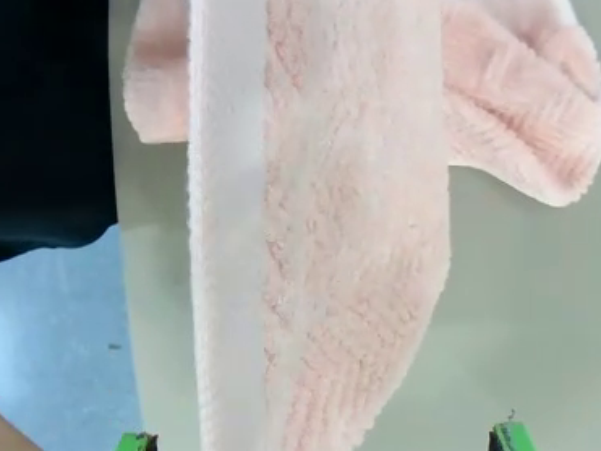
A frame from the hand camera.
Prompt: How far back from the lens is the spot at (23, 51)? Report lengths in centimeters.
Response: approx. 45.5 centimeters

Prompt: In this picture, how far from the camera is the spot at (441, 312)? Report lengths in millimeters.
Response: approx. 494 millimeters

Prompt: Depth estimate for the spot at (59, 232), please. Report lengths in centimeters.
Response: approx. 56.8 centimeters

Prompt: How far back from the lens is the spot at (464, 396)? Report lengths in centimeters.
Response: approx. 49.9 centimeters

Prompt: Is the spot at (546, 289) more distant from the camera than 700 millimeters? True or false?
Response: false

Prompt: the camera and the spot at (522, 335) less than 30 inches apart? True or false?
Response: true

